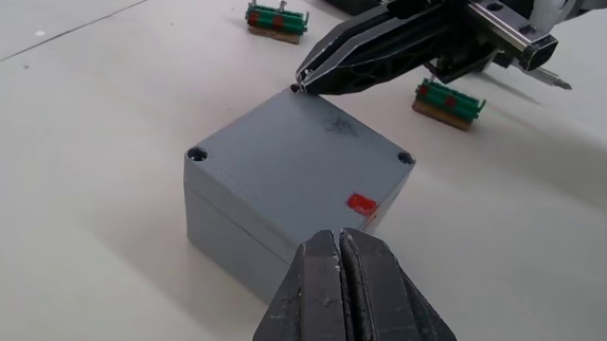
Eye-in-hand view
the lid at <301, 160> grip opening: 7.1cm
